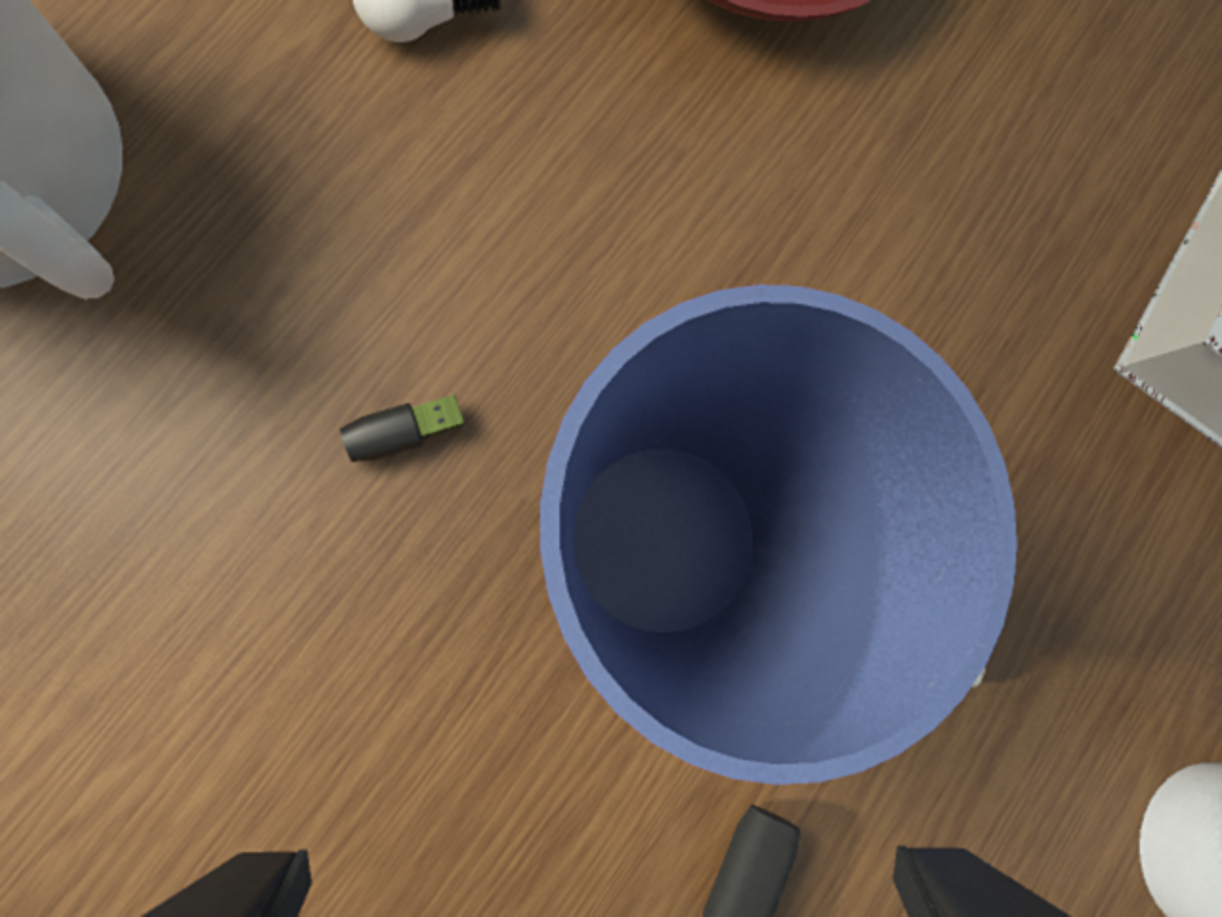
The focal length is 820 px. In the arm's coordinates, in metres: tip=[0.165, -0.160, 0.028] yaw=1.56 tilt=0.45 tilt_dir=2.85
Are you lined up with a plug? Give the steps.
Plug: at (755, 866)
Going straight down, the gripper lands at: (539, 695)
Error right in the image ~ 0.055 m
Error up in the image ~ -0.042 m
Image right, in the arm's axes = (cos(yaw), sin(yaw)) = (cos(1.56), sin(1.56)) = (0.011, 1.000)
Image up, in the arm's axes = (-sin(yaw), cos(yaw)) = (-1.000, 0.011)
Move = error right * image right + error up * image up = 0.055 * (0.011, 1.000) + (-0.042) * (-1.000, 0.011) = (0.043, 0.055) m
Target = tip + move = (0.165, -0.160) + (0.043, 0.055) = (0.208, -0.105) m
Length of the move = sqrt(0.043**2 + 0.055**2) = 0.070 m
Lined up (within 0.02 m)? 0.070 >= 0.02, so no
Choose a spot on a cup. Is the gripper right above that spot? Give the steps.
Cup: at (778, 533)
Going straight down, the gripper lands at: (539, 695)
Error right in the image ~ 0.062 m
Error up in the image ~ 0.044 m
Image right, in the arm's axes = (cos(yaw), sin(yaw)) = (cos(1.56), sin(1.56)) = (0.011, 1.000)
Image up, in the arm's axes = (-sin(yaw), cos(yaw)) = (-1.000, 0.011)
Move = error right * image right + error up * image up = 0.062 * (0.011, 1.000) + 0.044 * (-1.000, 0.011) = (-0.043, 0.062) m
Target = tip + move = (0.165, -0.160) + (-0.043, 0.062) = (0.122, -0.098) m
Length of the move = sqrt((-0.043)**2 + 0.062**2) = 0.075 m
Lined up (within 0.02 m)? 0.075 >= 0.02, so no
